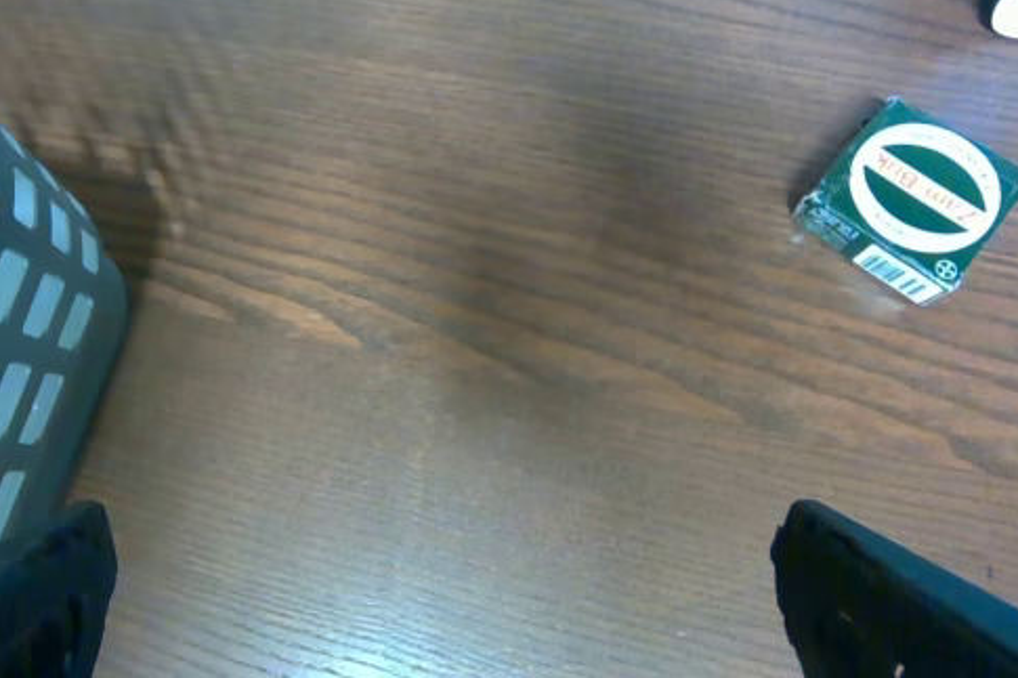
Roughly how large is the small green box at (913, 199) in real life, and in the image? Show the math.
Actual size ~ 6.3 cm
Edges: (844, 150), (981, 248)
Apparent size = sqrt((981 - 844)**2 + (248 - 150)**2) = 168 px
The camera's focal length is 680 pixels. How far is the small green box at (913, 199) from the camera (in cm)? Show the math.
Distance = focal length * actual size / apparent size = 680 * 6.3 / 168 = 25.5 cm
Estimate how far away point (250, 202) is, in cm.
32.8
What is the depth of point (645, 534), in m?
0.269
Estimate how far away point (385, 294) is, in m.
0.308
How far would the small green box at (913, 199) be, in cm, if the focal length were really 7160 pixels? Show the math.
Distance = focal length * actual size / apparent size = 7160 * 6.3 / 168 = 268.5 cm
